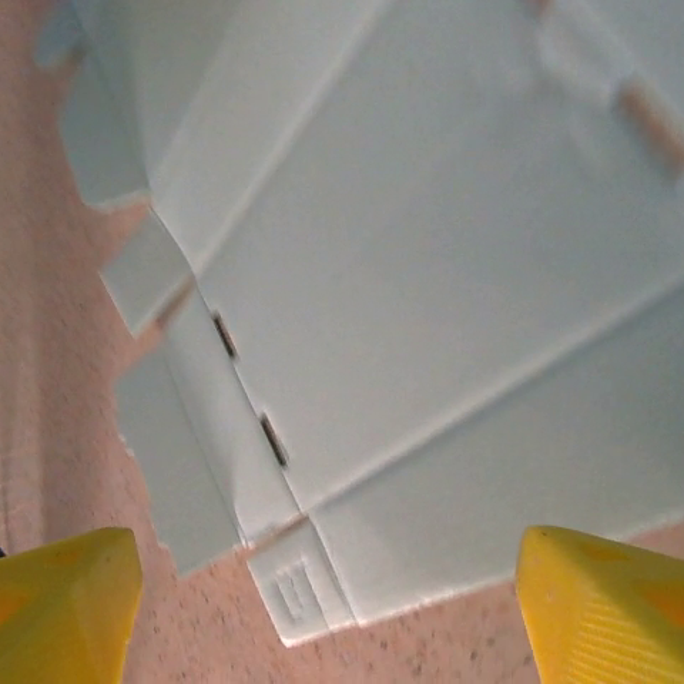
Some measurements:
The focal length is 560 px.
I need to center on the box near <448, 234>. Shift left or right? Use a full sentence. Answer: To reach the box near <448, 234>, the hand has to go right.
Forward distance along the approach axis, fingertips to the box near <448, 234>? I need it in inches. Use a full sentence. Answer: To be level with the box near <448, 234>, the gripper must still advance 2.8 in.
